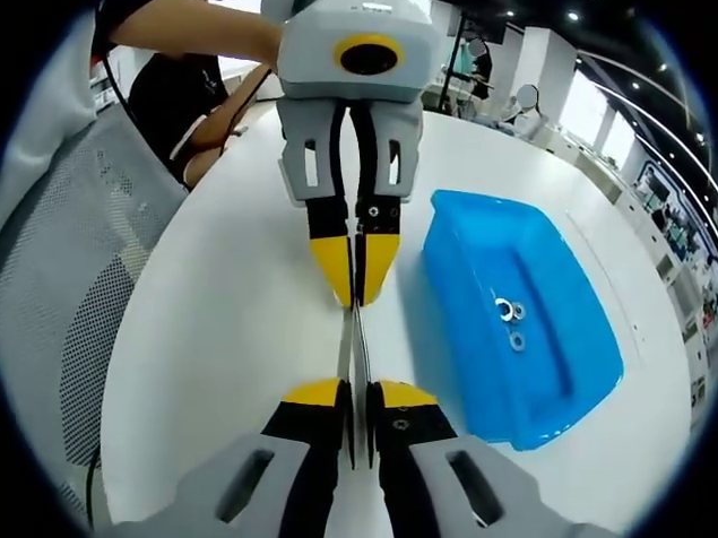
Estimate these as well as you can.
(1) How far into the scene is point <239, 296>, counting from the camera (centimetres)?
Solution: Around 15.1 centimetres.
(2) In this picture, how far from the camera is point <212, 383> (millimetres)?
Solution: Around 111 millimetres.
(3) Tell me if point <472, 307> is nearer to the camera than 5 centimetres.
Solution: No.
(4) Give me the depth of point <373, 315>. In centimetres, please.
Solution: Around 15.2 centimetres.
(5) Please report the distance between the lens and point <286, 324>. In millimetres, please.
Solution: Around 142 millimetres.
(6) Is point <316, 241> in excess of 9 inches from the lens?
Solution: No.
